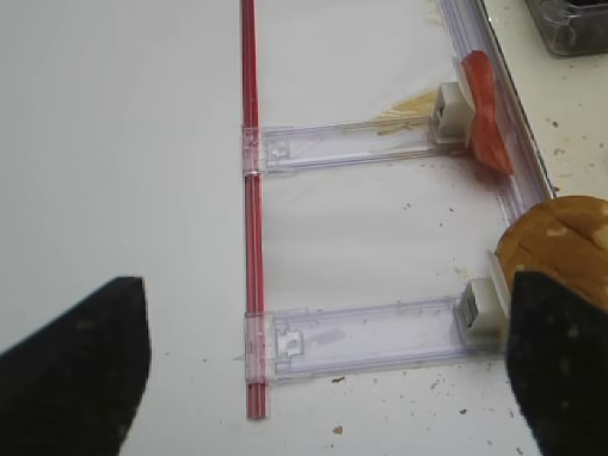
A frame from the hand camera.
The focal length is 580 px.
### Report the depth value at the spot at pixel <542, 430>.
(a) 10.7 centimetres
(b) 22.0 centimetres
a

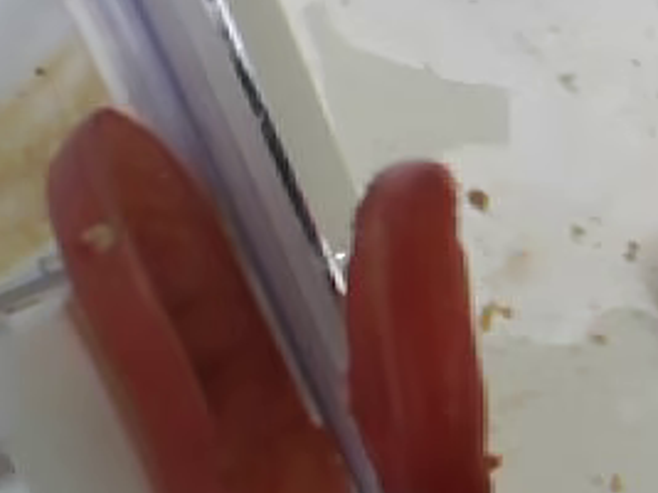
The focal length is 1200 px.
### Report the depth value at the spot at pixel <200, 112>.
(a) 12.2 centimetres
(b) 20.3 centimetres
b

